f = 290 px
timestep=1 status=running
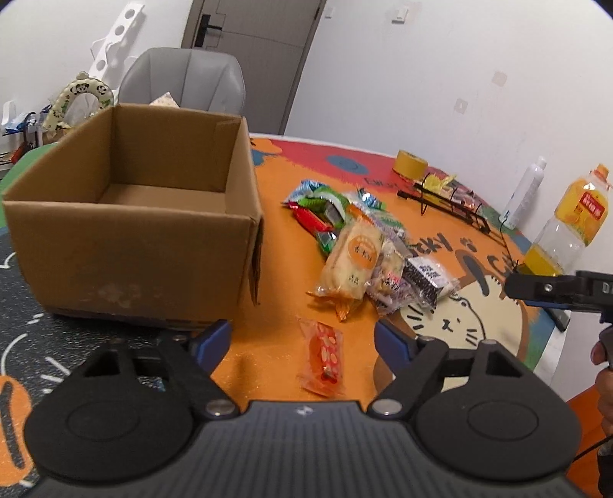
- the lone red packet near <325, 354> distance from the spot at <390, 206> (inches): 13.8
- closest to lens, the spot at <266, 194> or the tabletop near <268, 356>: tabletop near <268, 356>
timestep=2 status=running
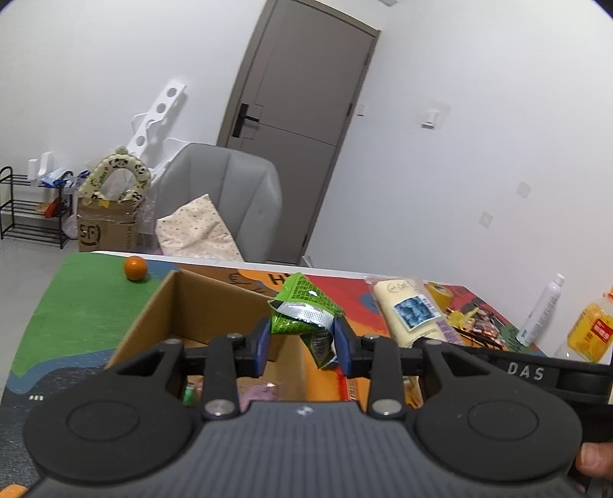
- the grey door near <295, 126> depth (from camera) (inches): 73.6
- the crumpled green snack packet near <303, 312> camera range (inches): 5.8
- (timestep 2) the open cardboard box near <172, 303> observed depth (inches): 12.5
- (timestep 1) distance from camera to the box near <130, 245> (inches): 4.8
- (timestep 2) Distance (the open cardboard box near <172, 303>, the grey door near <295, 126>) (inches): 72.1
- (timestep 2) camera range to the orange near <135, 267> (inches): 16.1
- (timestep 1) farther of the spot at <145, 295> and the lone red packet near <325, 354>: lone red packet near <325, 354>
